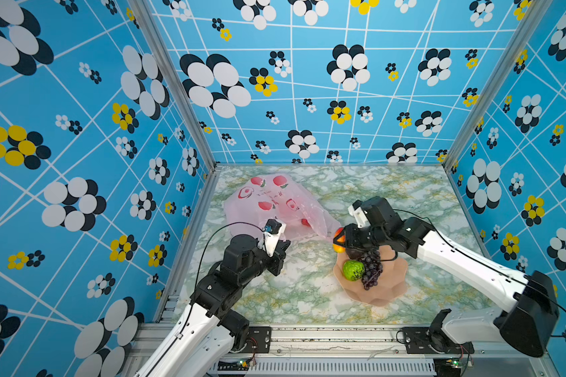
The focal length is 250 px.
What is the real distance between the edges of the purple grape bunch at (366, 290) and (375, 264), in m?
0.093
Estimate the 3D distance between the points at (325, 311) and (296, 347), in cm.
13.6
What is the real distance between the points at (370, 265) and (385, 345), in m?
0.233
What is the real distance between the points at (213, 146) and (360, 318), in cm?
97.2
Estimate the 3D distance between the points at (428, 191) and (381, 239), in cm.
61.1
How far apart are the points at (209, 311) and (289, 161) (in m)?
0.861
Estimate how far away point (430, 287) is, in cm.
85.3
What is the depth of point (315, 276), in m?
0.883
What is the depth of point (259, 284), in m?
0.866
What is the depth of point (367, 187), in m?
1.135
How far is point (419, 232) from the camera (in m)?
0.548
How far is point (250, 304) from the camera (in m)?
0.824
